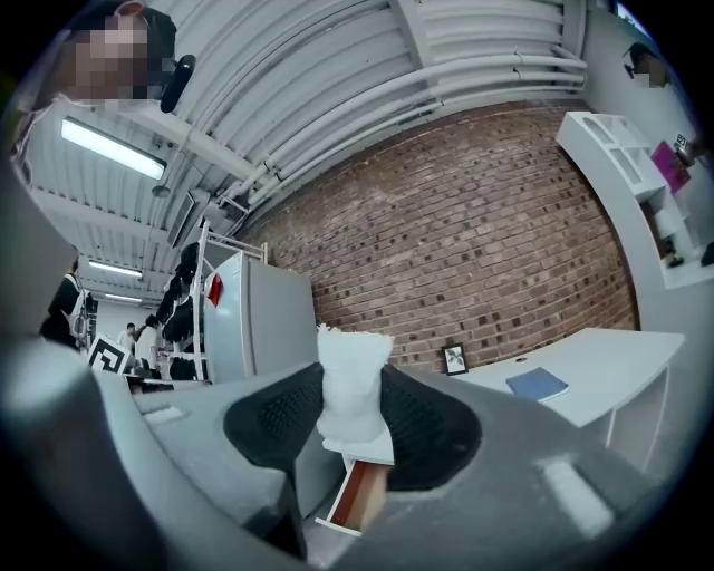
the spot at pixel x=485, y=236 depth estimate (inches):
31
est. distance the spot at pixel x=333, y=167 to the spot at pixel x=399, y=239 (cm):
104
